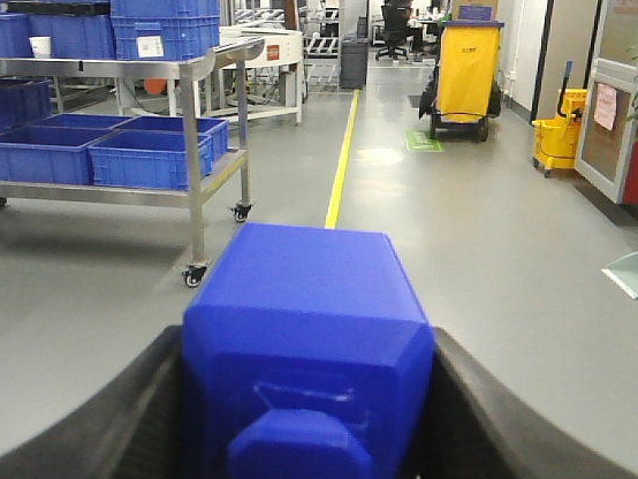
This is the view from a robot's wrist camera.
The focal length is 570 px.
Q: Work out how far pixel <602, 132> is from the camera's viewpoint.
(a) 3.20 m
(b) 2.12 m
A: (a)
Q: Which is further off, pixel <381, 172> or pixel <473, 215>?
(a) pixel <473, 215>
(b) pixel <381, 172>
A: (b)
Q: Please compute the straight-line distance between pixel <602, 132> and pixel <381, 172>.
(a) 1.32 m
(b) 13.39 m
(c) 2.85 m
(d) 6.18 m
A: (a)
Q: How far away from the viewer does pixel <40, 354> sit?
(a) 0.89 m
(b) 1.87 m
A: (b)
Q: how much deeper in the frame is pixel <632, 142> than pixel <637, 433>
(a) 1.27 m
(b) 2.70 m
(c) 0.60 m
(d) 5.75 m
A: (a)
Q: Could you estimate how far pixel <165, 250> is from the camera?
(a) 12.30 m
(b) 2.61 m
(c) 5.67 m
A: (b)
